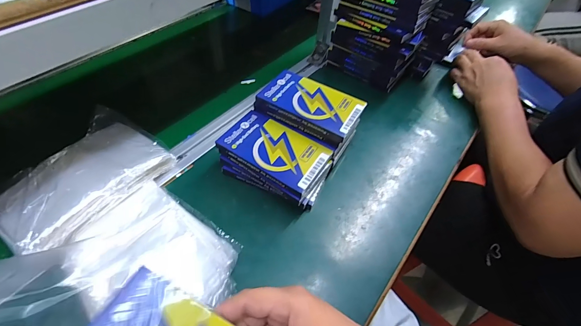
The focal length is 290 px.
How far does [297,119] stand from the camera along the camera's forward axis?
37.9 centimetres

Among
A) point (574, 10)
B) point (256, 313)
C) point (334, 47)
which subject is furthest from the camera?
point (574, 10)

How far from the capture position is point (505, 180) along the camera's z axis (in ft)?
1.320

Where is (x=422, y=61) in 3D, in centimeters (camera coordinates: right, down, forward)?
(24.2, -18.8, 53.5)

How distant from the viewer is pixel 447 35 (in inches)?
18.98

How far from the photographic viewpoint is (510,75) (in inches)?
18.82

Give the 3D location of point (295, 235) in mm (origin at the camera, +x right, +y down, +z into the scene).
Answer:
(6, 88, 355)

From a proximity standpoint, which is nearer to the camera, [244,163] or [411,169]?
[244,163]

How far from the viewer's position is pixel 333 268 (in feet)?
1.090

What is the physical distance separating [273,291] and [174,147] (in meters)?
0.283

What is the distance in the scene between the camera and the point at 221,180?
401 millimetres

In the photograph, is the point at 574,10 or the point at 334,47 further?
the point at 574,10

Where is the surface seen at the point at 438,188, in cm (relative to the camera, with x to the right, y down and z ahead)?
(20.7, 3.6, 41.2)

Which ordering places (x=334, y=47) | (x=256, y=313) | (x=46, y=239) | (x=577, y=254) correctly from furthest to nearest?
(x=334, y=47) > (x=577, y=254) > (x=46, y=239) > (x=256, y=313)

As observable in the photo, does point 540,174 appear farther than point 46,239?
Yes

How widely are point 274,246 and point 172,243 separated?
115 mm

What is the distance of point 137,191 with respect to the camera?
1.182ft

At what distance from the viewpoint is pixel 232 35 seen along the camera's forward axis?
75.1 centimetres

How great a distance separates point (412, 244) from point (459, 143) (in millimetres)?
204

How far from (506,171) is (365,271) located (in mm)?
250

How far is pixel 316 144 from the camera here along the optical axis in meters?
0.378

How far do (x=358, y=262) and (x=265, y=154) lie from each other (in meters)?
0.169

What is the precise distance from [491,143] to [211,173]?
1.384ft
